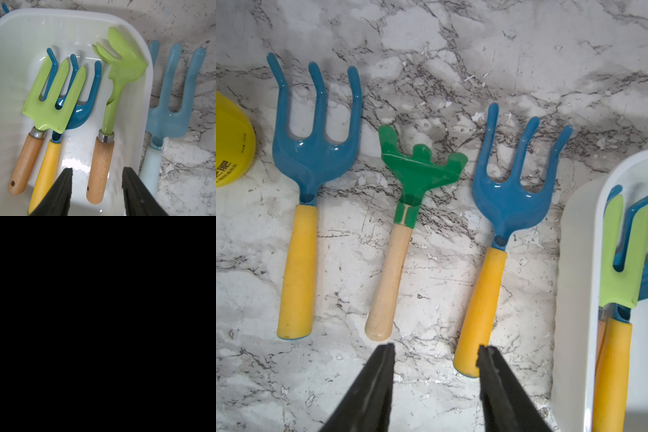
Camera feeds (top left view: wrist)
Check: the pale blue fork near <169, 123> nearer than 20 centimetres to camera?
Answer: Yes
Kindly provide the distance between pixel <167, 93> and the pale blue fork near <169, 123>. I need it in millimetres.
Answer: 35
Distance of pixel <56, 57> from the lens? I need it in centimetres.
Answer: 15.9
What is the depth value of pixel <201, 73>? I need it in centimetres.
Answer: 16.7
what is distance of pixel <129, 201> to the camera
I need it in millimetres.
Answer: 82
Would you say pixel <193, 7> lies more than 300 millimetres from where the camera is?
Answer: No
